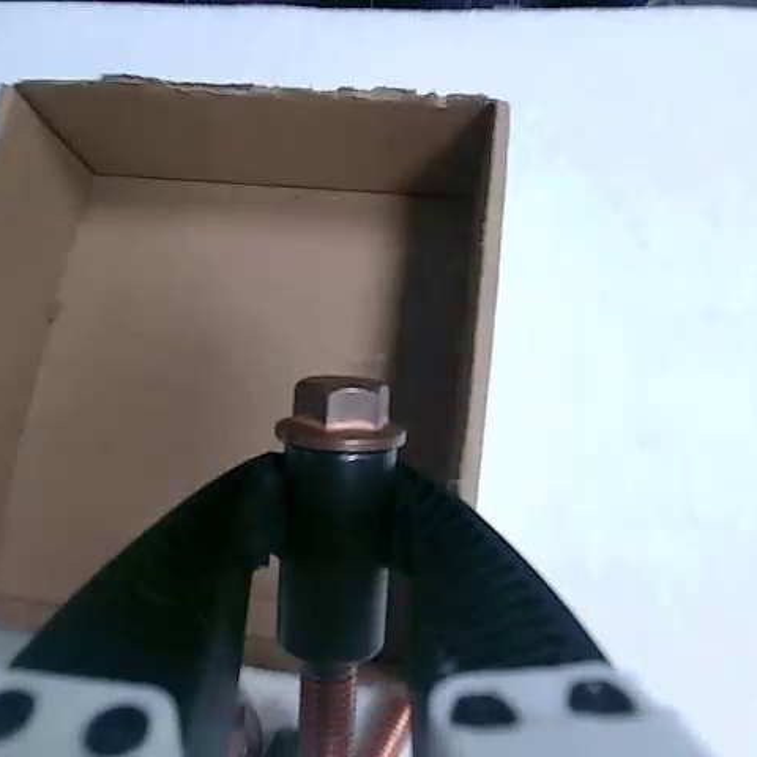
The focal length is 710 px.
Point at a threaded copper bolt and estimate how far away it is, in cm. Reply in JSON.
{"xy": [325, 693], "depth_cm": 13.9}
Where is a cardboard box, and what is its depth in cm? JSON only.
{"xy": [172, 251], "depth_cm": 26.0}
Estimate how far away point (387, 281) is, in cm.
24.4
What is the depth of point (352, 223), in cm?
25.3
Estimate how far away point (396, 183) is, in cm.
24.6
